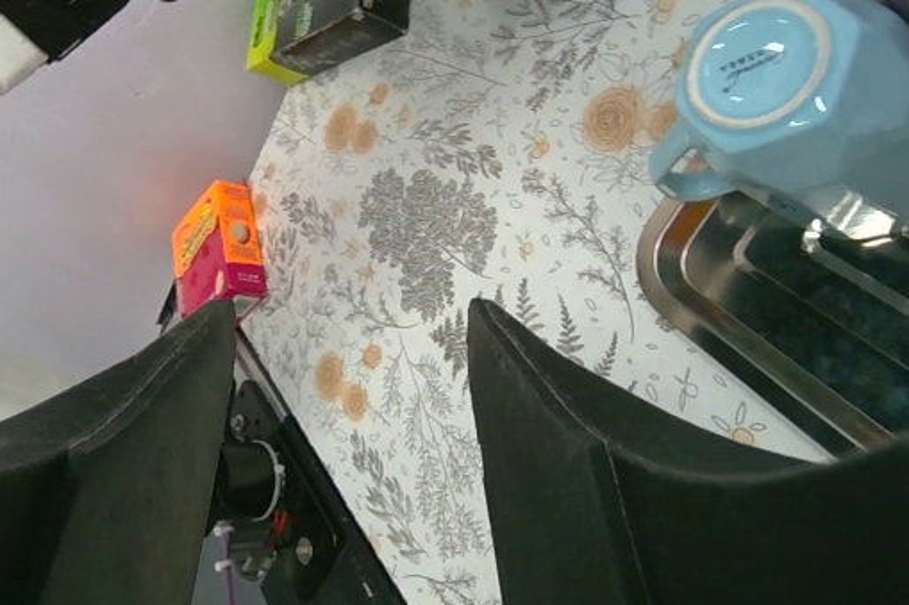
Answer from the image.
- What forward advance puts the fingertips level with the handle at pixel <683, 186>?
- 14.7 cm
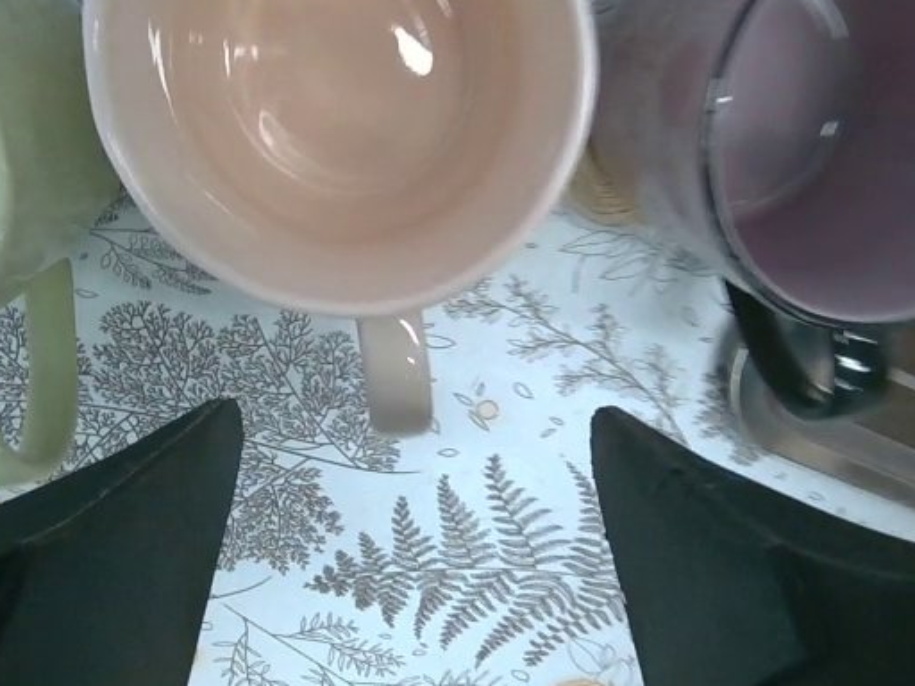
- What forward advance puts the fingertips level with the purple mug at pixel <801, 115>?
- 10.6 cm
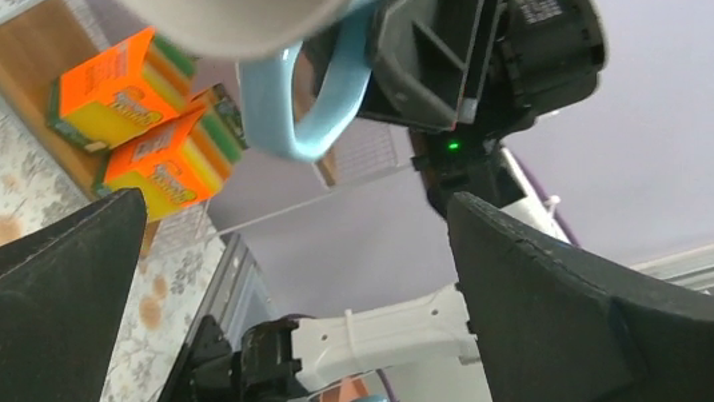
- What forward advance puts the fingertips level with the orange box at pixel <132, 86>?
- 28.4 cm
